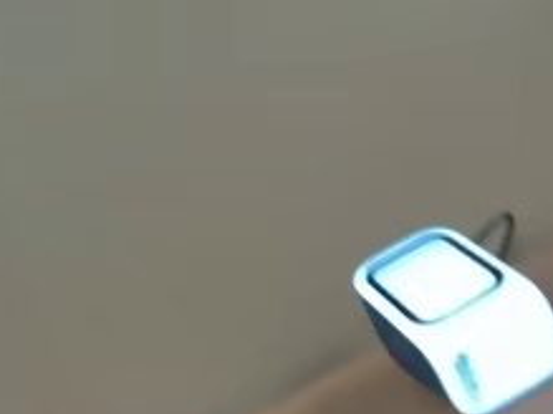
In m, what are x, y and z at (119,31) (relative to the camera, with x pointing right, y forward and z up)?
(-0.121, 0.621, 0.135)

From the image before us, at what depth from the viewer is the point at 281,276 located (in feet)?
2.243

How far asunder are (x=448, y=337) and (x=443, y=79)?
260 millimetres

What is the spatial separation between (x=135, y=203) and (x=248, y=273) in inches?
4.38

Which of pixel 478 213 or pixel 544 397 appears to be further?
pixel 478 213

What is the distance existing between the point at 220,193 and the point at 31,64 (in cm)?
17.9

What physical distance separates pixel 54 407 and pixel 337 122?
325 millimetres

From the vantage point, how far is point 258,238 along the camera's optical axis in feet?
2.214

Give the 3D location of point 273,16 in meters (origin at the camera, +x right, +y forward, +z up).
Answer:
(-0.004, 0.659, 0.152)

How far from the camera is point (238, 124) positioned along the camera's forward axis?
0.660m

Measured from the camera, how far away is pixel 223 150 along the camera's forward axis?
2.156ft

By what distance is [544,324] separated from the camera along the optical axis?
21.43 inches

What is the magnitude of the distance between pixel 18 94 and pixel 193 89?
0.135 meters

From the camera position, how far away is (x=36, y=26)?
23.65 inches

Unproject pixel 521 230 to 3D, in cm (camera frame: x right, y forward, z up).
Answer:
(21.2, 74.7, -2.1)

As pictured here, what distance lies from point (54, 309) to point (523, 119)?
431 mm

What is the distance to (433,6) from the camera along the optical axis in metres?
0.701

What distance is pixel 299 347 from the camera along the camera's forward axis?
2.278ft

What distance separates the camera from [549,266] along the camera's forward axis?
0.704m
